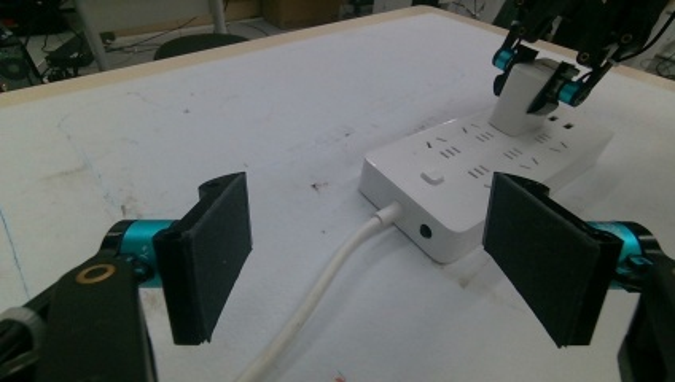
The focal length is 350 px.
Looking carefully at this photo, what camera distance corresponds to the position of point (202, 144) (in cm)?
28.2

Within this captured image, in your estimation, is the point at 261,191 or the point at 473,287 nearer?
the point at 473,287

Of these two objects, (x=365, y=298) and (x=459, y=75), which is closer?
(x=365, y=298)

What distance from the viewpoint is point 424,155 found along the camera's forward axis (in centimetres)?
24.3

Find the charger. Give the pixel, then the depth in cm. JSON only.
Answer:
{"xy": [522, 99], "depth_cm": 25.8}

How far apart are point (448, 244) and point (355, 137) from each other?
14.2cm

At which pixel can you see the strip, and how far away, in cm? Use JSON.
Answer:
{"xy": [478, 171], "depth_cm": 23.5}

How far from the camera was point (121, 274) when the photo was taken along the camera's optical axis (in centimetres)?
6.2

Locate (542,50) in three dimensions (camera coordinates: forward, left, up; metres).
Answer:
(0.532, -0.317, 0.219)

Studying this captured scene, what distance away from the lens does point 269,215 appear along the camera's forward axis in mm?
229

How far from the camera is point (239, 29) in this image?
2.390 meters

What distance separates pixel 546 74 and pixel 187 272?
0.270m

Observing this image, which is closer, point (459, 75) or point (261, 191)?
point (261, 191)

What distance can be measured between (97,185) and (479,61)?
0.465 m

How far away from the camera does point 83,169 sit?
0.248 meters

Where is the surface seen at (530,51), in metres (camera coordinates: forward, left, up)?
(0.264, -0.148, 0.107)

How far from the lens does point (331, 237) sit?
0.219m

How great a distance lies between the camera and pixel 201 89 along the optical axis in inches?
13.76
